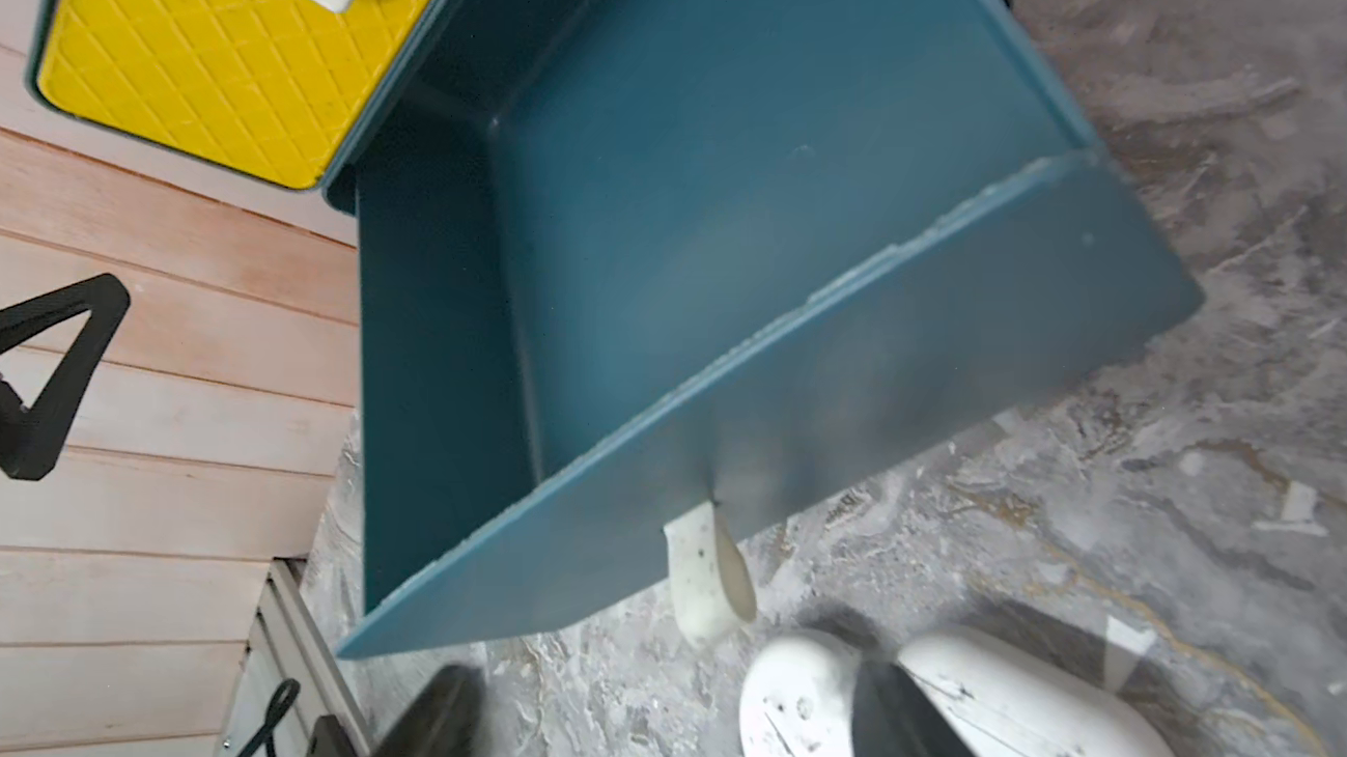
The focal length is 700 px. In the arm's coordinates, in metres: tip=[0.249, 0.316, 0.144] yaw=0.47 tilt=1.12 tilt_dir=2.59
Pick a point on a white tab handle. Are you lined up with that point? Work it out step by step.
White tab handle: at (707, 573)
Going straight down, the gripper lands at: (1021, 673)
Offset right in the picture ≈ -0.018 m
Offset up in the picture ≈ 0.017 m
Picture right, in the arm's axes = (cos(yaw), sin(yaw)) = (cos(0.47), sin(0.47)) = (0.892, 0.453)
Picture up, in the arm's axes = (-sin(yaw), cos(yaw)) = (-0.453, 0.892)
Move = offset right × picture right + offset up × picture up = -0.018 × (0.892, 0.453) + 0.017 × (-0.453, 0.892) = (-0.024, 0.007) m
New position = tip + move = (0.249, 0.316) + (-0.024, 0.007) = (0.225, 0.323) m
Length of the move = √((-0.024)² + 0.007²) = 0.025 m
Lined up (within 0.02 m)? 0.025 ≥ 0.02, so no
